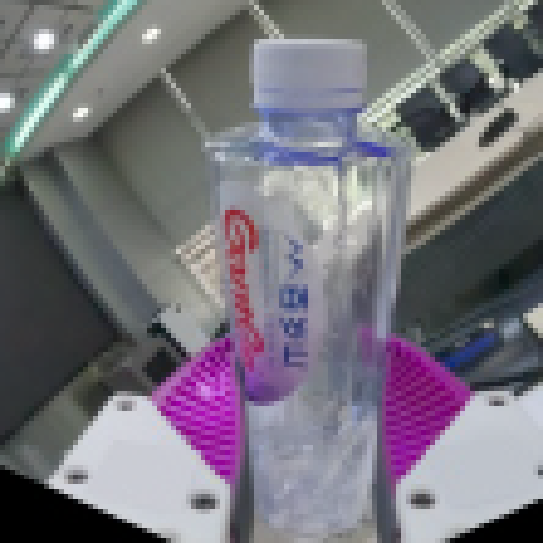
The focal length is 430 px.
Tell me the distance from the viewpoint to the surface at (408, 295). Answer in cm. 197.2 cm
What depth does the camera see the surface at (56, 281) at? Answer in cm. 420.4 cm
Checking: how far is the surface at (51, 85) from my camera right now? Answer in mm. 3485 mm
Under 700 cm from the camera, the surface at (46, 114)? Yes
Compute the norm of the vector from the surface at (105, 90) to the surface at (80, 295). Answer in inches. 90.0 in
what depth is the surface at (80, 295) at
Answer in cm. 440.8 cm
